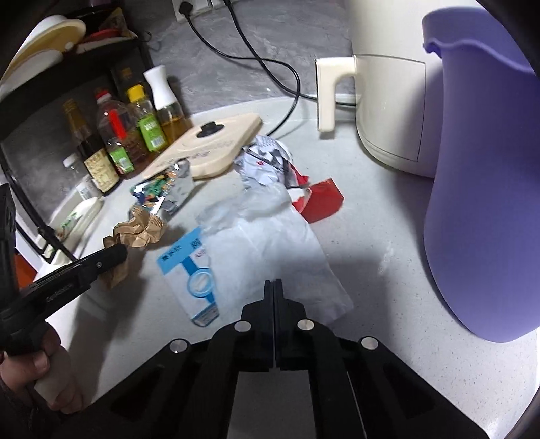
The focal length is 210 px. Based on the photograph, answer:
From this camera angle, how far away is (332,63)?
188 mm

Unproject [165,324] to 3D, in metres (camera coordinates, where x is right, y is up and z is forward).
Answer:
(-0.083, -0.074, 0.139)

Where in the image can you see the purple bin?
(485,203)

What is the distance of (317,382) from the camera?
1.89 inches

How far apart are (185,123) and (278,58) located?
0.255 m

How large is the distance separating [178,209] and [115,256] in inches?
4.33

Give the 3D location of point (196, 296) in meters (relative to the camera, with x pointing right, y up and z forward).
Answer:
(-0.048, -0.043, 0.127)

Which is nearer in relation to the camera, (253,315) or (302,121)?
(253,315)

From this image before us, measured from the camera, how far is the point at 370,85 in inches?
6.49

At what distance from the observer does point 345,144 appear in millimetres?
275

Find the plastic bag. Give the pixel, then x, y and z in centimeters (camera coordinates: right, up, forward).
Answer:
(270,243), at (0.0, -0.8, 13.7)

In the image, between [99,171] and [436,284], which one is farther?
[99,171]

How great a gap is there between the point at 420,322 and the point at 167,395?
0.145 metres

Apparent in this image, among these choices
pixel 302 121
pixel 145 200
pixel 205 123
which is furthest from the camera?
pixel 205 123

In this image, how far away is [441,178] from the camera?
0.317 ft

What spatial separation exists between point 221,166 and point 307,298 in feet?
0.667

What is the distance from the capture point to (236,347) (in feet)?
0.213

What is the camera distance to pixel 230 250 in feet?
0.456

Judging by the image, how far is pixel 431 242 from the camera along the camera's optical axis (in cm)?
11.5
